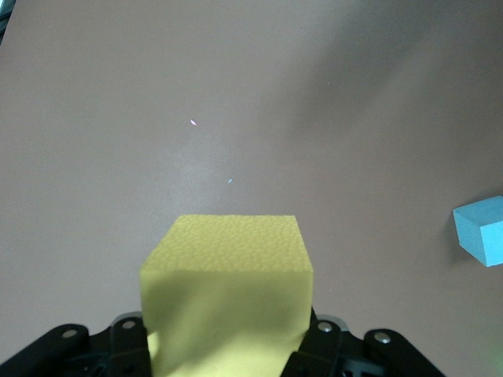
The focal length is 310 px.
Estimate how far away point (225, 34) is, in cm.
36.4
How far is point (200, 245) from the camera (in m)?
0.124
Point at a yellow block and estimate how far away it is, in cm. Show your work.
Position in the image: (225, 282)
Edge pixels: (141, 296), (311, 296)
Size in the image = 311 - 141 = 170 px
Physical size ≈ 5.9 cm
Depth = focal length * physical size / size in the image = 310 * 5.9 / 170 = 10.8 cm
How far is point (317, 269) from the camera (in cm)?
45.7
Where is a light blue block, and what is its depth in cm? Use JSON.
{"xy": [479, 220], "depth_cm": 37.4}
